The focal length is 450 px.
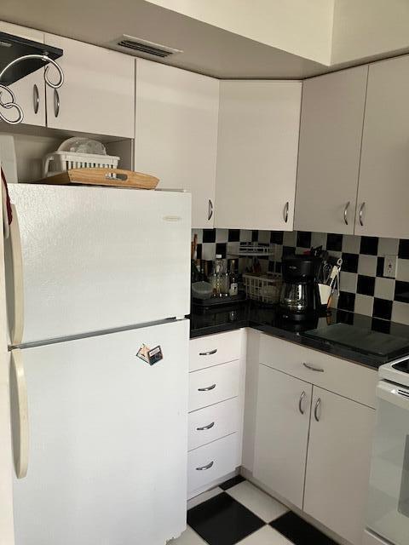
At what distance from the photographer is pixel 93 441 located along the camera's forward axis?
5.00ft

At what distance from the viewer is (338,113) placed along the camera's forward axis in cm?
209

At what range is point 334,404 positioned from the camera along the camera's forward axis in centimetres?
186

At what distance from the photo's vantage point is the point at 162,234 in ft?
5.30

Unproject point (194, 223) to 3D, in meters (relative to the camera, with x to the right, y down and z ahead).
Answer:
(-0.05, -0.24, 2.24)

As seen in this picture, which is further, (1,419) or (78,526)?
(78,526)

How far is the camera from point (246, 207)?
7.60 ft

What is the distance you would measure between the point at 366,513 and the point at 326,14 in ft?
6.81

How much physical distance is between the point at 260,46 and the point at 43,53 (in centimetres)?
104

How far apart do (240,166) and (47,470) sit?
5.27 feet

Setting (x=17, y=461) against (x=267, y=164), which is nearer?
(x=17, y=461)

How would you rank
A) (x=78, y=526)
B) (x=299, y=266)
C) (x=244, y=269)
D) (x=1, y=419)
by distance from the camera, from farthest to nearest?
1. (x=244, y=269)
2. (x=299, y=266)
3. (x=78, y=526)
4. (x=1, y=419)

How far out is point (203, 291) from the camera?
7.75 feet

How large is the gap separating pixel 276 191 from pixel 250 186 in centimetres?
13

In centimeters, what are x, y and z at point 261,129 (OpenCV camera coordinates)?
(29, -72, 226)

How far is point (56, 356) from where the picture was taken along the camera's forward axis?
139 centimetres

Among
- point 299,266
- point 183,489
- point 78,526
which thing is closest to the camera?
point 78,526

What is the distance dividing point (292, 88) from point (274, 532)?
2.09m

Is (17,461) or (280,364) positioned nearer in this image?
(17,461)

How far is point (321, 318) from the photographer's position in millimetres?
2264

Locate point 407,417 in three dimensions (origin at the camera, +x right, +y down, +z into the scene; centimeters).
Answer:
(71, 51, 158)

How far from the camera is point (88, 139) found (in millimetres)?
1952

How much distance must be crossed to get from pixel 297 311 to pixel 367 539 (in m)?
1.01
